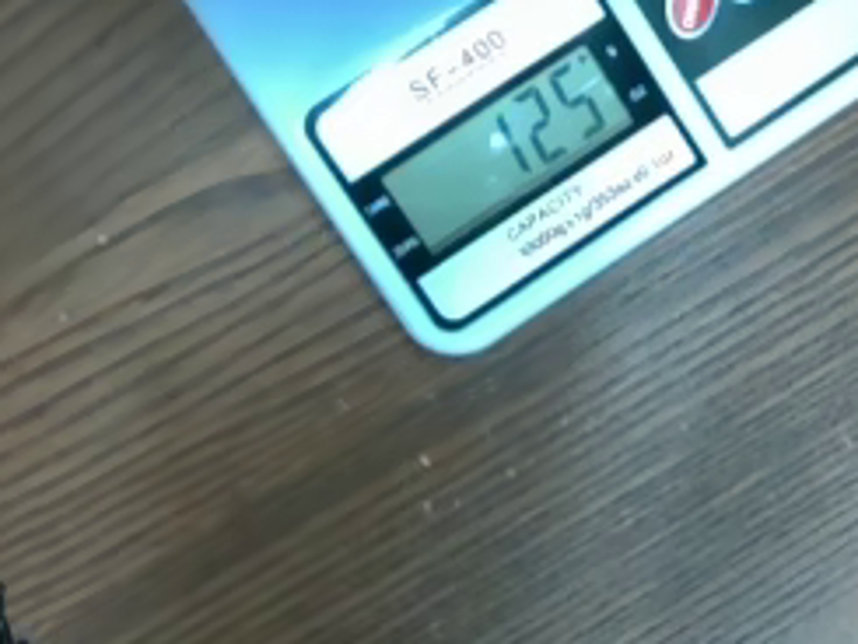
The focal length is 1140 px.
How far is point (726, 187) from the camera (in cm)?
25.3
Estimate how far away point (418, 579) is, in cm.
26.3
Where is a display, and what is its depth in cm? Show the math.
Location: (534, 134)
Edges: (409, 215), (610, 81)
Apparent span = sqrt((610 - 409)^2 + (215 - 81)^2) = 242 px
Real span: about 5.2 cm
Depth = focal length * real span / apparent span = 1140 * 5.2 / 242 = 24.5 cm
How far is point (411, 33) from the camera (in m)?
0.240
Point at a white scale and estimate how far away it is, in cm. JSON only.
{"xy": [534, 47], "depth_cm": 24.3}
